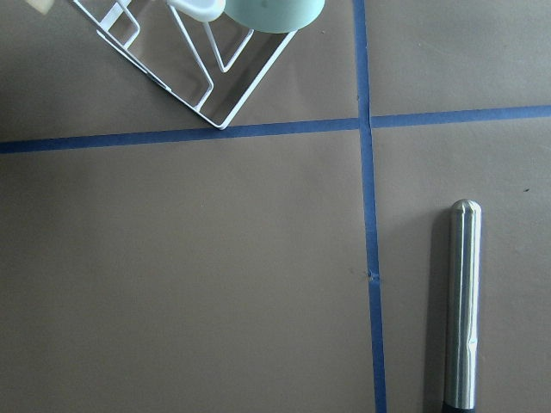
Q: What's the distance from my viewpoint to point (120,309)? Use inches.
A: 13.6 inches
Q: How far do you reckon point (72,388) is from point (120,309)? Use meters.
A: 0.082 meters
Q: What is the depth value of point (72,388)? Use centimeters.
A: 34.6 centimeters
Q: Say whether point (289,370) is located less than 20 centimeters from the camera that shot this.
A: no
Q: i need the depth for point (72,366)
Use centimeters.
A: 34.6 centimeters
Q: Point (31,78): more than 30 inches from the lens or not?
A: no
